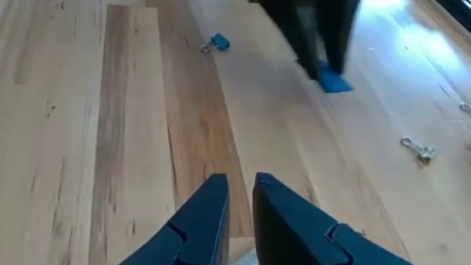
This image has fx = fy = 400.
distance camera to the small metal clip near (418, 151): 11.3 inches
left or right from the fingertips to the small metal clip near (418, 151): Right
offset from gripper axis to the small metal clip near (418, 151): Right: 5.6 inches and down: 2.5 inches
